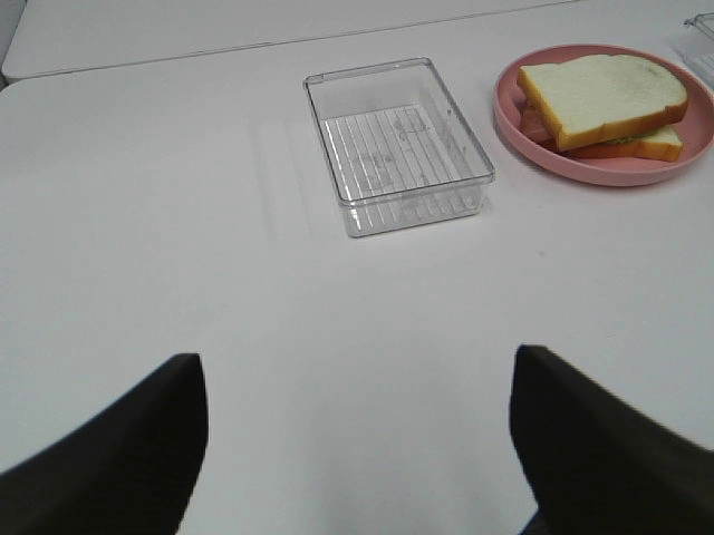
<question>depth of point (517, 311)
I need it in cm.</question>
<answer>Roughly 42.4 cm from the viewpoint.</answer>
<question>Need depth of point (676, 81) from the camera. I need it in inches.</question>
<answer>The camera is 20.5 in from point (676, 81).</answer>
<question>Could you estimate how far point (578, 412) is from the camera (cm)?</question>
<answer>Its depth is about 9.0 cm.</answer>
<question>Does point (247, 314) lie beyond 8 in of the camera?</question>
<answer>yes</answer>
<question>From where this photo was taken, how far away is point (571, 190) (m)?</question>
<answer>Roughly 0.509 m from the viewpoint.</answer>
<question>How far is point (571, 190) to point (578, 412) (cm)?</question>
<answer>It's about 45.6 cm.</answer>
